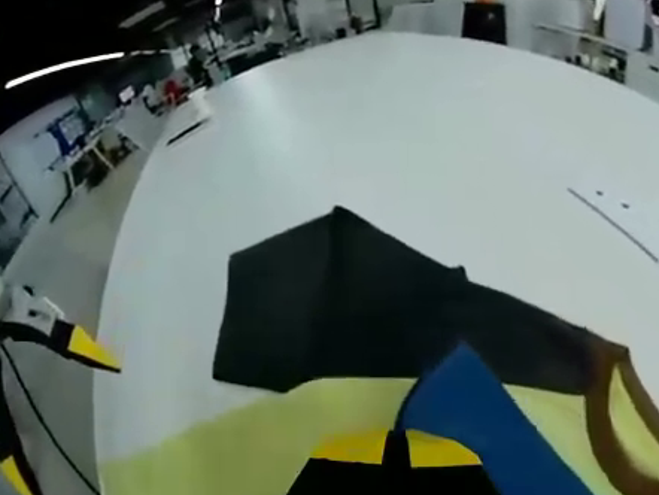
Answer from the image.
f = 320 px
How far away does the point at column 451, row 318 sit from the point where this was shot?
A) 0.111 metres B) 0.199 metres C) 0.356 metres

B)

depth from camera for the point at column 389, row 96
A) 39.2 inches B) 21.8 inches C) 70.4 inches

B)

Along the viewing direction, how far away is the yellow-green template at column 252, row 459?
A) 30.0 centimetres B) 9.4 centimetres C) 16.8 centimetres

C)

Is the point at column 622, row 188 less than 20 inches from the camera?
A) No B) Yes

B)

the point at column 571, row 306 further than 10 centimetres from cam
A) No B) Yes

B)

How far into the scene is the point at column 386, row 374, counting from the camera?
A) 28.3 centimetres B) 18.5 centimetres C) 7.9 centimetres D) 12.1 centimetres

B)

